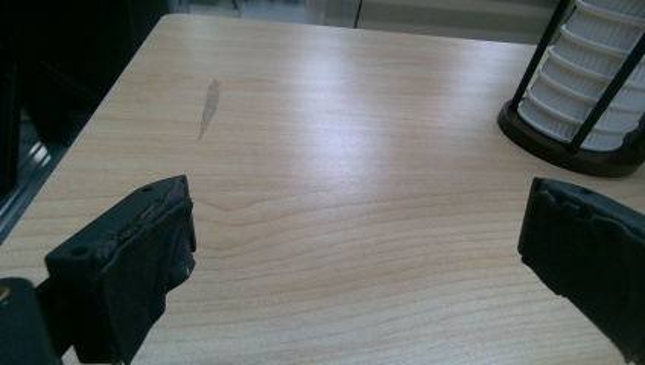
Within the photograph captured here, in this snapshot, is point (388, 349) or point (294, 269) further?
point (294, 269)

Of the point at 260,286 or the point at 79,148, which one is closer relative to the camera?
the point at 260,286

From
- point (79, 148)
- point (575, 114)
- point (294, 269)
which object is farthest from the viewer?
point (575, 114)

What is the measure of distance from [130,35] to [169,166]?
1188mm

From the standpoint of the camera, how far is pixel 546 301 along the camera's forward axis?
5.96 inches

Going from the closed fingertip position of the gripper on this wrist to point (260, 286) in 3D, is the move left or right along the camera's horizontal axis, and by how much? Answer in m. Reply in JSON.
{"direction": "left", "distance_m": 0.036}

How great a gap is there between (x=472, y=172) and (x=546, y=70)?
108mm

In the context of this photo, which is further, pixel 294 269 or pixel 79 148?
pixel 79 148

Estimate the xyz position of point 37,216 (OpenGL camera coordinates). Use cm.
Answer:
(-13.2, -1.6, -15.2)

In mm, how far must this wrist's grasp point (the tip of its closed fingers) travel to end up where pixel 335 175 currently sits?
92

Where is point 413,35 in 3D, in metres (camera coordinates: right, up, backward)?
(0.131, 0.214, -0.479)

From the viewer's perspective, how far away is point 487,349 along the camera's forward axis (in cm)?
13.1

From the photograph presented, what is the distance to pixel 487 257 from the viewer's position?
0.167m

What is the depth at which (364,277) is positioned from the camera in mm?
149

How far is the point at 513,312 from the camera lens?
0.145 m

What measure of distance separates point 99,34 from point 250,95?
3.776 feet

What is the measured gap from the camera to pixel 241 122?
23.7 centimetres

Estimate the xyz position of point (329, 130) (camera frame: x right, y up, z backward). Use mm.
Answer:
(5, 39, -244)

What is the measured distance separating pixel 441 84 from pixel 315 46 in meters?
0.150

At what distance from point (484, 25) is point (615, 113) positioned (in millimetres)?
1660

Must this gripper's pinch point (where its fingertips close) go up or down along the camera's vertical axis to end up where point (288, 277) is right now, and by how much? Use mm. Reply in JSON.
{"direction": "down", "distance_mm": 39}

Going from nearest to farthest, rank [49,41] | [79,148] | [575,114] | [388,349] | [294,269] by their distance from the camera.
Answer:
[388,349]
[294,269]
[79,148]
[575,114]
[49,41]

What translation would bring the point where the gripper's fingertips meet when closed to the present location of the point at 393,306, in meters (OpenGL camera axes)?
(0.020, -0.050, -0.028)

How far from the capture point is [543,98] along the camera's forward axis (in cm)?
25.2

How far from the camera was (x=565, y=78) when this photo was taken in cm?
23.7

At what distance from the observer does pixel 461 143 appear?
25.3cm

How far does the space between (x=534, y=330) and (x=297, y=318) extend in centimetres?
10.1
